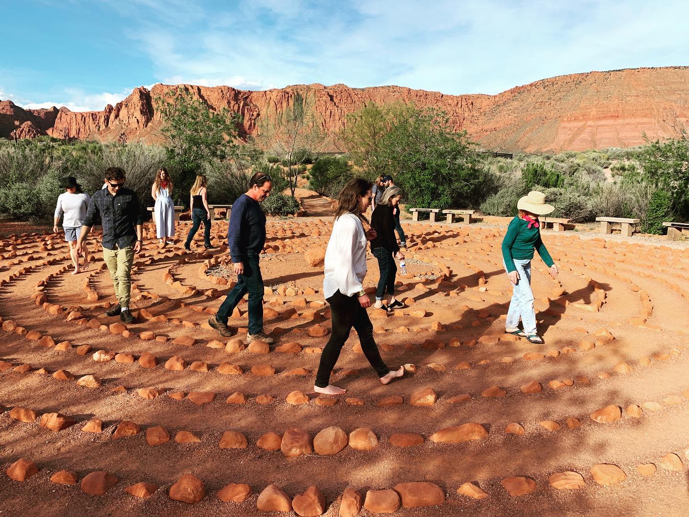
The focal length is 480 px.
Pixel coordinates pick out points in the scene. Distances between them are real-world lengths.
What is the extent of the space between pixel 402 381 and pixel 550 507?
1735 millimetres

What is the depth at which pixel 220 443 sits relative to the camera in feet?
9.67

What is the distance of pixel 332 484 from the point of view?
2.57 meters

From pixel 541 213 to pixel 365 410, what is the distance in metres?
2.68

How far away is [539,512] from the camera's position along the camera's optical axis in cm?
232

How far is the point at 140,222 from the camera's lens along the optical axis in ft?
19.1

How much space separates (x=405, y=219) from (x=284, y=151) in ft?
28.6

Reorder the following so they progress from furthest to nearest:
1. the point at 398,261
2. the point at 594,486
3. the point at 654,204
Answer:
the point at 654,204, the point at 398,261, the point at 594,486

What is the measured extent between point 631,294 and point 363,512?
623 centimetres

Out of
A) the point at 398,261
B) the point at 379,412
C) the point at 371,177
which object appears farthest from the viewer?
the point at 371,177

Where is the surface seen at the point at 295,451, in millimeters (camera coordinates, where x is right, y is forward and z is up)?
(-292, 2861, -1160)

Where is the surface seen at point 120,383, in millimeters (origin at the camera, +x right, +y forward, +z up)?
(-1824, 3875, -1016)

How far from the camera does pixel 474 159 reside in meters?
19.0

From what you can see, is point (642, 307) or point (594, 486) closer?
point (594, 486)

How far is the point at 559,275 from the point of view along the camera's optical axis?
814 cm

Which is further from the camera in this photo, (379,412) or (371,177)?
(371,177)

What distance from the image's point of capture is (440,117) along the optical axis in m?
19.4

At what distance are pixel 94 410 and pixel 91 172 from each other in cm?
1563

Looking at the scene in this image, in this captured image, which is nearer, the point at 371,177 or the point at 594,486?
the point at 594,486

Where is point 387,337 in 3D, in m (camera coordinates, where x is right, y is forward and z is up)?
(0.47, 5.16, -0.86)

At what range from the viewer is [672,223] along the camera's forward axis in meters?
12.6

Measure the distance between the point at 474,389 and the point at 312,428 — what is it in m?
1.41

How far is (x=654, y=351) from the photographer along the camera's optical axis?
468cm
